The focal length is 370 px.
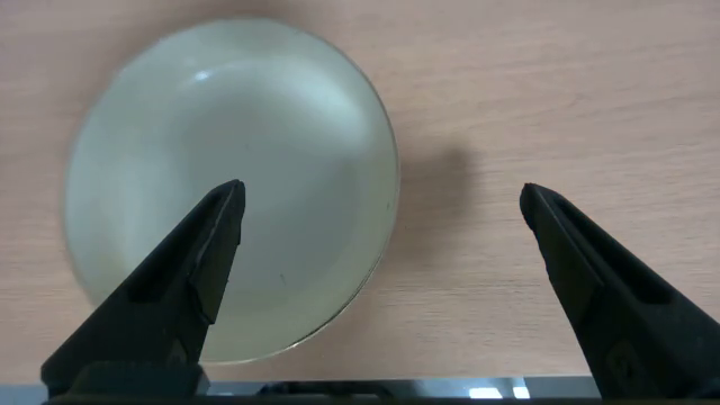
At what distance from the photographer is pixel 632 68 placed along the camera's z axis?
0.622 ft

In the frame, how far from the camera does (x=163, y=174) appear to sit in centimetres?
20.3

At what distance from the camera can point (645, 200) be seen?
0.563ft

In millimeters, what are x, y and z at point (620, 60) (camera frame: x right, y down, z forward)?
(135, -75, 191)

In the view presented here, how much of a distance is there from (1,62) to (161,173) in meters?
0.152

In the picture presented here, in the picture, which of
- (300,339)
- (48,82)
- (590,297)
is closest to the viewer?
(590,297)

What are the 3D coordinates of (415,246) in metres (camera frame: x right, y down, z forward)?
(0.026, 0.021, 0.178)

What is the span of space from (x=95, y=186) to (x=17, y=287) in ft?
0.227

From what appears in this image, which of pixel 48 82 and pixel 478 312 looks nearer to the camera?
pixel 478 312

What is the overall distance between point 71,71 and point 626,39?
32.7 centimetres

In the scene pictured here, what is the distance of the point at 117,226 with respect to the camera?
0.194 metres

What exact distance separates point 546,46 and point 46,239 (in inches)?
11.57

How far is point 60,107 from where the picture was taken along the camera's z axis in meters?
0.224

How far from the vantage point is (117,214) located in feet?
0.644

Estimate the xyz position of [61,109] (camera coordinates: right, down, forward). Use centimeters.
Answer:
(-18.5, -5.8, 22.4)

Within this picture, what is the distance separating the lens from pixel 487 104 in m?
0.194

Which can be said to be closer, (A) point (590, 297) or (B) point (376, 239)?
(A) point (590, 297)

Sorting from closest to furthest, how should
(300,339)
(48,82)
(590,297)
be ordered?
(590,297) < (300,339) < (48,82)

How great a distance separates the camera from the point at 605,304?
3.23 inches

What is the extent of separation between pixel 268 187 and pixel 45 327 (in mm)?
135

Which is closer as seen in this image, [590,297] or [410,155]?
[590,297]

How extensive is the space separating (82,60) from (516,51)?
0.266 metres

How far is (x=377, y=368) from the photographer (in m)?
0.166
